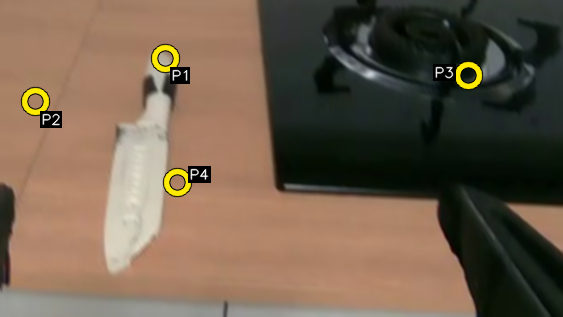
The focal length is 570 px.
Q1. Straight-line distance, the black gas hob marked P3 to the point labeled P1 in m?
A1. 0.282 m

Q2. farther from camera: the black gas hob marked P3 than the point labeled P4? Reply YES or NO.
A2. YES

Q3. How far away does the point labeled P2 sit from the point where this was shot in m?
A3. 0.439 m

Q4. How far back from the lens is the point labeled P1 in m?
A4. 0.479 m

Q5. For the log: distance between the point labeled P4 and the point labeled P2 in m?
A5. 0.145 m

